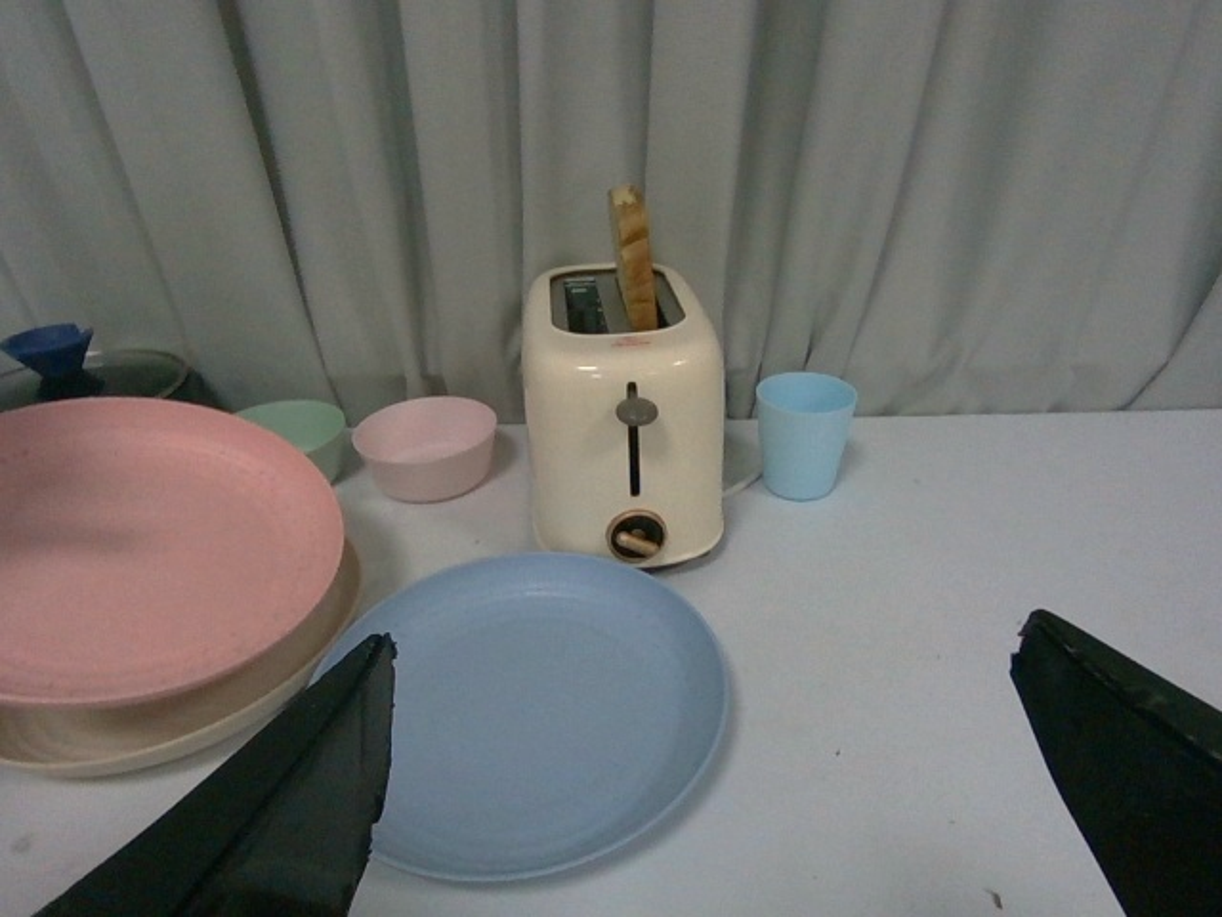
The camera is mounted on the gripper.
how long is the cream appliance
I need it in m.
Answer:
0.18 m
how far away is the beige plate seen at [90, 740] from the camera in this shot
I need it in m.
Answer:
0.41 m
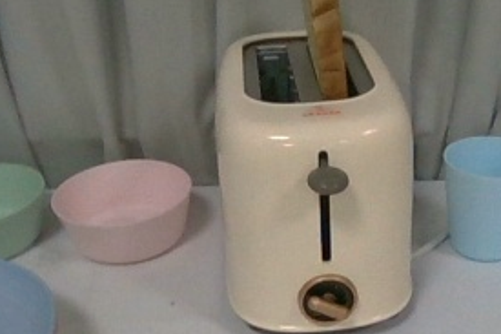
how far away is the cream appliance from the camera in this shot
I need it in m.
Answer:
0.44 m
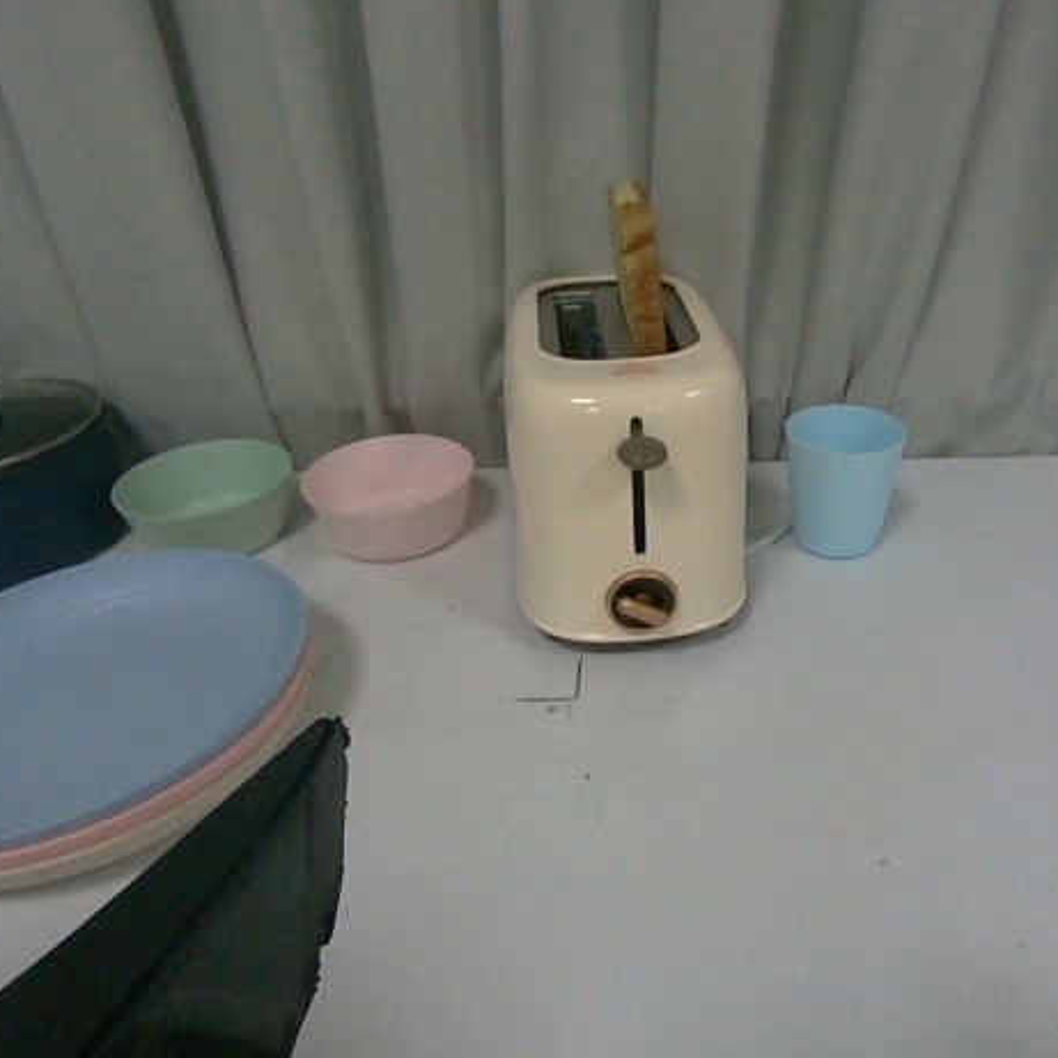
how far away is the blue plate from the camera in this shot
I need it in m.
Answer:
0.49 m
